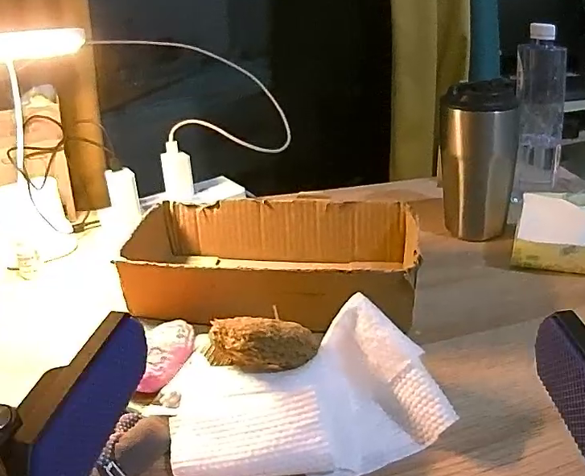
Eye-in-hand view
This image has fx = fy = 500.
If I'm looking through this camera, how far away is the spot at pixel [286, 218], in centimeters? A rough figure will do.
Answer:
50 centimeters
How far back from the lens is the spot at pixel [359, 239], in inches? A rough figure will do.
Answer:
20 inches
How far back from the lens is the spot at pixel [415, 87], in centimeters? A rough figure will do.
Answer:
103 centimeters
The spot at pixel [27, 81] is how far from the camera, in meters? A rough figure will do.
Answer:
0.63 meters
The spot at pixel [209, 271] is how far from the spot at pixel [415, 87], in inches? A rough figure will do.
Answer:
32 inches
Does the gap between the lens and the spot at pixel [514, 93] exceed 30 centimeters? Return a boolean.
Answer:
true
